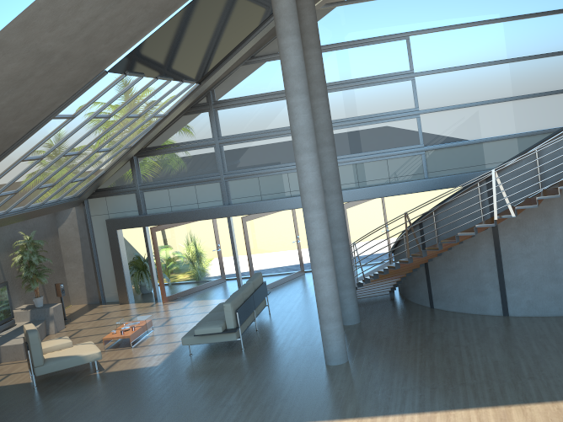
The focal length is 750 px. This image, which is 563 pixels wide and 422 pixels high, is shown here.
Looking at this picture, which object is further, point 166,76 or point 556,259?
point 166,76

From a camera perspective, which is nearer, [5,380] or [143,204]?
[5,380]

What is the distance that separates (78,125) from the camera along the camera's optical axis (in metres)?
14.0

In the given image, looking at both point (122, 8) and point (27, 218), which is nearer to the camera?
point (122, 8)

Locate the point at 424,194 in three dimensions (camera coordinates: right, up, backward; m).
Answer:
(6.80, 0.76, -35.28)

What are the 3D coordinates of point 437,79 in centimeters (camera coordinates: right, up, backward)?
(371, 312, -1750)

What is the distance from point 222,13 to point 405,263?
18.1 feet

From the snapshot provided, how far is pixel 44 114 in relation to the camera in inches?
485

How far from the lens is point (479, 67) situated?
17.4 m

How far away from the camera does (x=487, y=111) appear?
17.5 metres

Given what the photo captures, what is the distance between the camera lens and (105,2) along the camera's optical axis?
9834 mm

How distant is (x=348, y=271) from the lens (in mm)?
14301

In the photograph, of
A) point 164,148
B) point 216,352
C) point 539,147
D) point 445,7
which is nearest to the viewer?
point 539,147

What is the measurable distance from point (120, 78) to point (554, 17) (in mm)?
10425

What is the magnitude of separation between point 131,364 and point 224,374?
2.40 metres

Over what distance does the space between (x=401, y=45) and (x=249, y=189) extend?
16.7ft

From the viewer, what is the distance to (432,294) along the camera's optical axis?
14572mm

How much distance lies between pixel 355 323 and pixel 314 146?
4.20 meters

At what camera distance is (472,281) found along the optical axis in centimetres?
1366

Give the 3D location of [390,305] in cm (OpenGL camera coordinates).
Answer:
(226, -195, -1542)

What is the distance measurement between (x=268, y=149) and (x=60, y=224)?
21.2 ft

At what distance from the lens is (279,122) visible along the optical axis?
59.8 ft

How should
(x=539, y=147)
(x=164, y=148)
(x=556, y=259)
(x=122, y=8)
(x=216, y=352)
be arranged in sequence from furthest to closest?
(x=164, y=148)
(x=216, y=352)
(x=556, y=259)
(x=539, y=147)
(x=122, y=8)
